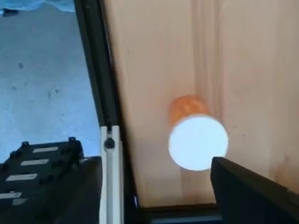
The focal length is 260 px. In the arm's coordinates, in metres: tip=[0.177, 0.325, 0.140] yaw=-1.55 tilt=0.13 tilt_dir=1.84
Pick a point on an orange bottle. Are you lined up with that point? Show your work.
Orange bottle: pixel (194, 134)
Where the gripper would land: (168, 82)
Offset right in the picture: about 0.022 m
Offset up in the picture: about -0.021 m
Picture right, in the arm's axes = (cos(yaw), sin(yaw)) = (cos(-1.55), sin(-1.55)) = (0.021, -1.000)
Picture up, in the arm's axes = (-sin(yaw), cos(yaw)) = (1.000, 0.021)
Move = offset right * picture right + offset up * picture up = 0.022 * (0.021, -1.000) + (-0.021) * (1.000, 0.021) = (-0.021, -0.022) m
New position = tip + move = (0.177, 0.325) + (-0.021, -0.022) = (0.156, 0.303) m
Length of the move = sqrt((-0.021)^2 + (-0.022)^2) = 0.030 m
Lined up (within 0.02 m)? 0.030 >= 0.02, so no
